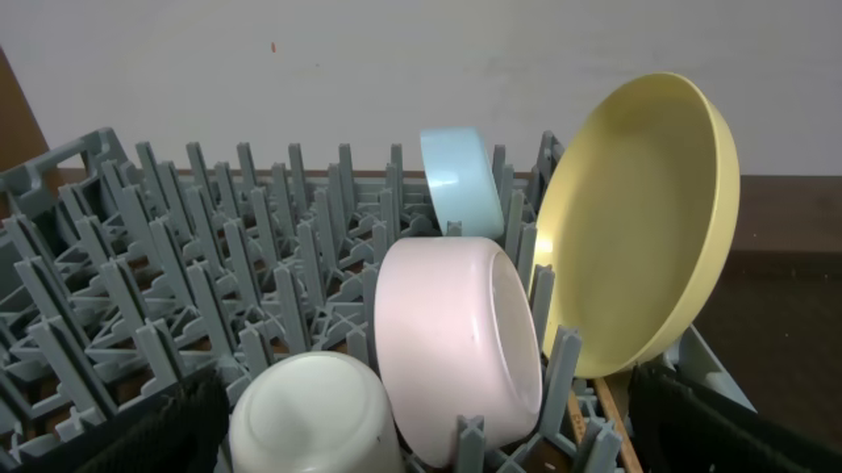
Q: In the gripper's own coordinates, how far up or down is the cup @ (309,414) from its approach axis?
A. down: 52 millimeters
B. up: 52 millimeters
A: A.
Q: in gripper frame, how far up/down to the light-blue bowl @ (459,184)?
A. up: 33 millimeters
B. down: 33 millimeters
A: B.
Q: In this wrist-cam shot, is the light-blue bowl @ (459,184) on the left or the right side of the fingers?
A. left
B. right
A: B.
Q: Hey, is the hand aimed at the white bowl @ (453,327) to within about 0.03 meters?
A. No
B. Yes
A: A.
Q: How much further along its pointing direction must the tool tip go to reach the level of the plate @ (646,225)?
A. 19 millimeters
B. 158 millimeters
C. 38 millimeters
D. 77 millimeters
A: B.
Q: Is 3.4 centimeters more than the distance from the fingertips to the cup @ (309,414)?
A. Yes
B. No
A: B.
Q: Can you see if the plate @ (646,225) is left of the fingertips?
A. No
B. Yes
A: A.
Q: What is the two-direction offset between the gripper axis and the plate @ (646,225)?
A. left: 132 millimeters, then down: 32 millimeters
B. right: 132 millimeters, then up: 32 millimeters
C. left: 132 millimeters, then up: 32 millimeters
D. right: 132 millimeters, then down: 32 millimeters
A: D.
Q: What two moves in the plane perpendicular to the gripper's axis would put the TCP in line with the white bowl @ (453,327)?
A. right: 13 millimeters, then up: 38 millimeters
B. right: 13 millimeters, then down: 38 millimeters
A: B.
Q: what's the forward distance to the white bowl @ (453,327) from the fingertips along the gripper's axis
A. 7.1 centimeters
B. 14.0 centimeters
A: A.
